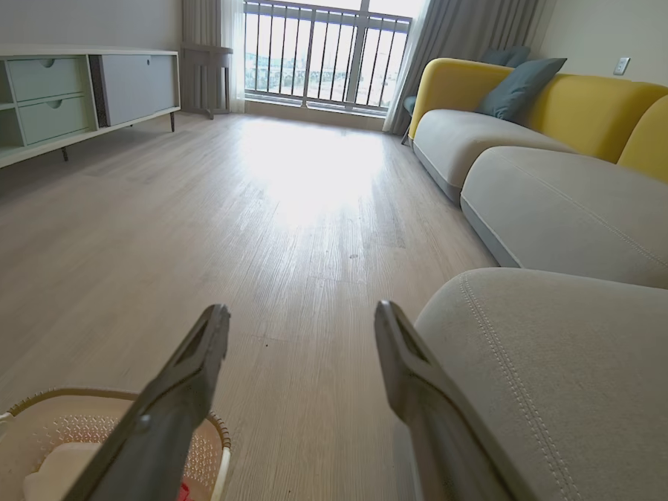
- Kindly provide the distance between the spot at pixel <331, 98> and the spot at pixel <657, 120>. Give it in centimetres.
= 301.0
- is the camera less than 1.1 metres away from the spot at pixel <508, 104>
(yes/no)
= No.
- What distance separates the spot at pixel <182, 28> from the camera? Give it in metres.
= 3.170
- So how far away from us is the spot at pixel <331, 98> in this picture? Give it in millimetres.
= 3926
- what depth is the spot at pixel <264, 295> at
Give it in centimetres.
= 98.8
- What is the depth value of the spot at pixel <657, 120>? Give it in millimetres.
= 1421
